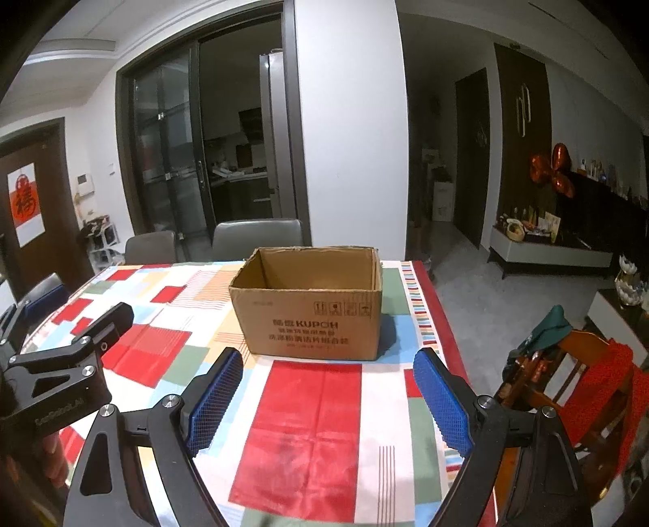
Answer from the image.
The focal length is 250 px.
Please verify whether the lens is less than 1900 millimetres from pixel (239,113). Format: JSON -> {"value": false}
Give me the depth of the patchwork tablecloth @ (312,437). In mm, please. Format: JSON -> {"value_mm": 301}
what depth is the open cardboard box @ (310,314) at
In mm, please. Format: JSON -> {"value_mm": 373}
